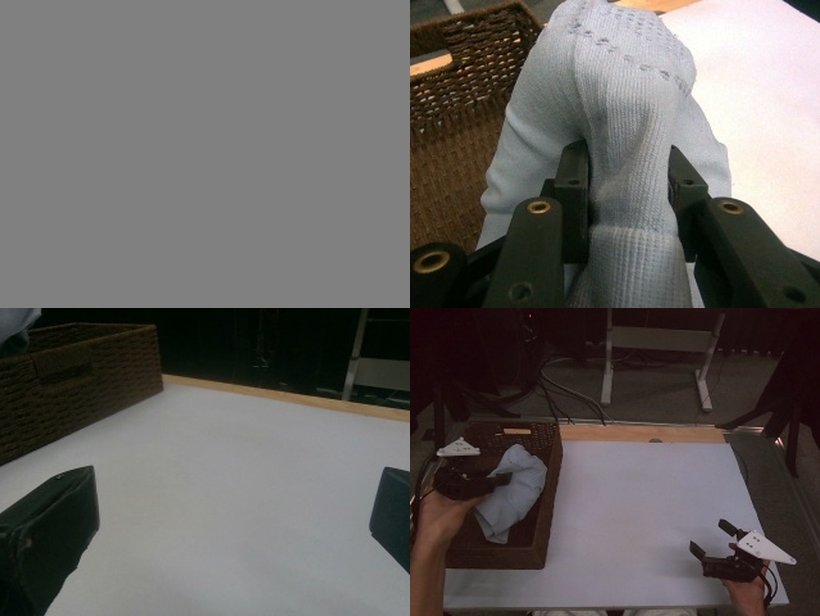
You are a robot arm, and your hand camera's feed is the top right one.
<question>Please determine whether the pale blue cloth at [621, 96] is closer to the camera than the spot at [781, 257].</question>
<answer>nope</answer>
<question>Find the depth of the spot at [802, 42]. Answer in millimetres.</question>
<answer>approximately 536 mm</answer>
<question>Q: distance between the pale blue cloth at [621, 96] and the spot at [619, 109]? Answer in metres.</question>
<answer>approximately 0.004 m</answer>
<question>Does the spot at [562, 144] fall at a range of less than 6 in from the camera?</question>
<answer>yep</answer>
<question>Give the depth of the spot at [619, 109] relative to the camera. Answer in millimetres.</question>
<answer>approximately 85 mm</answer>
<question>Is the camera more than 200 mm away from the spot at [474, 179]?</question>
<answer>yep</answer>
